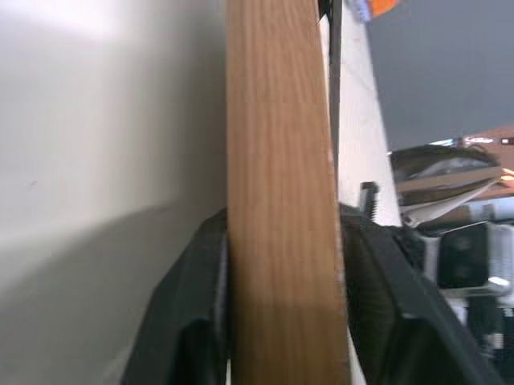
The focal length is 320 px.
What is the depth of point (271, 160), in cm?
7.3
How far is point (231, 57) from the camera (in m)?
0.085
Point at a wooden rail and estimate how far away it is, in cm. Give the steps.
Location: (280, 200)
Edges: (228, 194), (334, 190)
Apparent span = √((334 - 228)² + (194 - 190)²) = 106 px
Actual span ≈ 2.4 cm
Depth = focal length · actual span / apparent span = 320 · 2.4 / 106 = 7.2 cm
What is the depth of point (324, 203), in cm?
6.9
